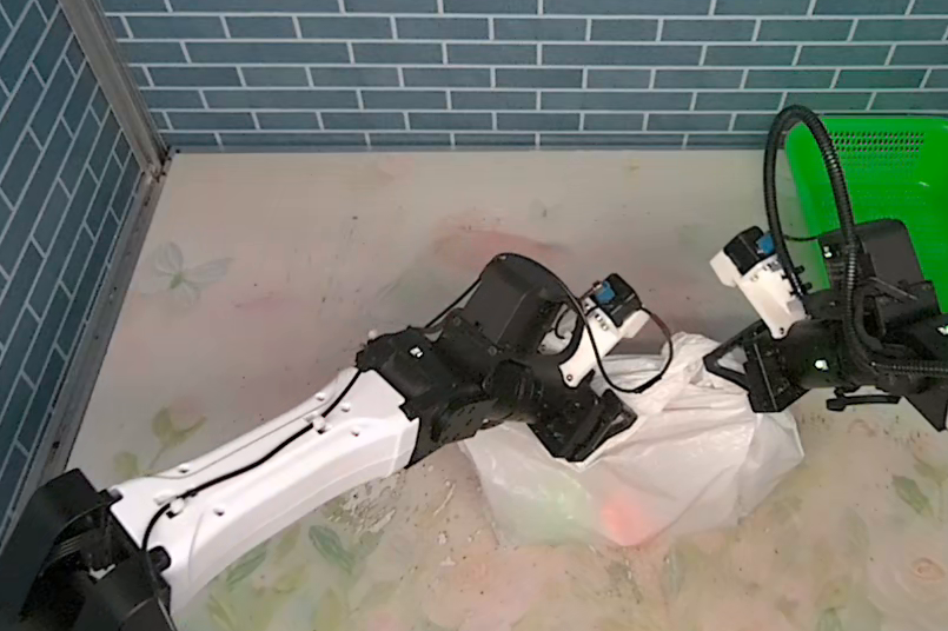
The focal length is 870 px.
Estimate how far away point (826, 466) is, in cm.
93.6
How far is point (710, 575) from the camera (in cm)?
86.5
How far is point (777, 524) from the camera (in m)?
0.899
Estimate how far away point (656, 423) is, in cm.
81.6
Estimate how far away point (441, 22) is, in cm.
111.0
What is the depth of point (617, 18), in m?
1.113
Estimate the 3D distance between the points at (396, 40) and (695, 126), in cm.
44.0
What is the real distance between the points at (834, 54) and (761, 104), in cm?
11.8
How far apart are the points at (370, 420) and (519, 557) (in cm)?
40.5
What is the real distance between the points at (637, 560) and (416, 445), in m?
0.403
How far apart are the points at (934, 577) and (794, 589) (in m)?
0.144
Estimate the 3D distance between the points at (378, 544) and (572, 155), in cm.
60.7
